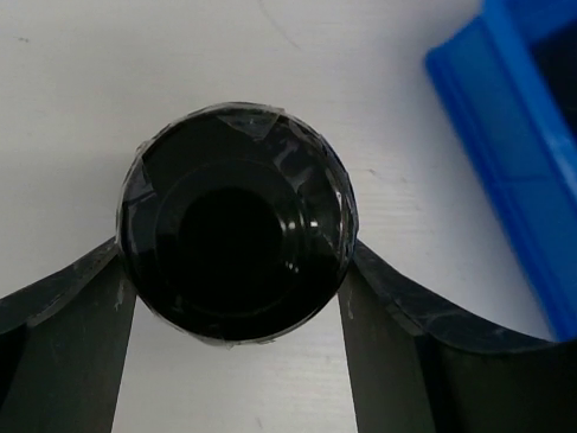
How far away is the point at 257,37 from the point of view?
28.7 centimetres

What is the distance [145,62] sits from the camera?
0.927 feet

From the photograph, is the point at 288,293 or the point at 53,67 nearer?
the point at 288,293

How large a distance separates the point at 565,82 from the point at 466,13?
7.9 cm

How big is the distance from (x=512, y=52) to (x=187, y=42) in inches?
7.20

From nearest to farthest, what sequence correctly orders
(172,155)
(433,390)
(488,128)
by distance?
(433,390)
(172,155)
(488,128)

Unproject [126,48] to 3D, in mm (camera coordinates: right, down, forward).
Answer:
(-102, -106, 282)

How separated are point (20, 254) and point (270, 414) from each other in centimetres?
18.4

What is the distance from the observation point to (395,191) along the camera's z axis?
294mm

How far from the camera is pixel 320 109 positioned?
0.290 m

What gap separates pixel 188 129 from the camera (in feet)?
0.352

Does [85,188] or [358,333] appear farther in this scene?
[85,188]

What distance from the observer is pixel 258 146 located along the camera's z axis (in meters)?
0.107

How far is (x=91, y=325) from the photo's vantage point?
0.338ft

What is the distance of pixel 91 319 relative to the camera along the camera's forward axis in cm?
10.3

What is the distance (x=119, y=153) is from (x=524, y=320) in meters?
0.272

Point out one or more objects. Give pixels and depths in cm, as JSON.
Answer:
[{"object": "blue tray", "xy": [501, 129], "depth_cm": 24.1}, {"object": "squat black-capped jar", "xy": [233, 220], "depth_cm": 10.5}]

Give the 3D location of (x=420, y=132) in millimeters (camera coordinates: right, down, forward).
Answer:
(82, -53, 295)
